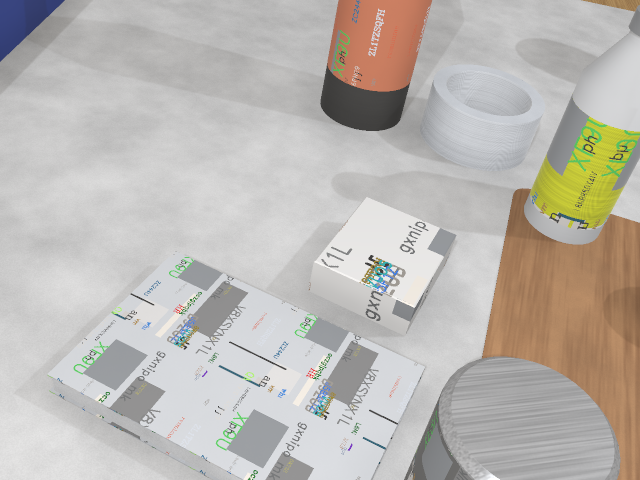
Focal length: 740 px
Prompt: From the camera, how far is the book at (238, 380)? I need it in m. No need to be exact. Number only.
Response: 0.41

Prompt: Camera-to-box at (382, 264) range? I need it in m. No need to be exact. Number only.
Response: 0.48

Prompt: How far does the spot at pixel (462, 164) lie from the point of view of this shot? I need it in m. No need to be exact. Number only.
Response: 0.63

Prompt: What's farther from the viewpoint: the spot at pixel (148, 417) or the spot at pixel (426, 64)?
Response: spot at pixel (426, 64)

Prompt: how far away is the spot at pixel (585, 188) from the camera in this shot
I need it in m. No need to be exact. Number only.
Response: 0.54

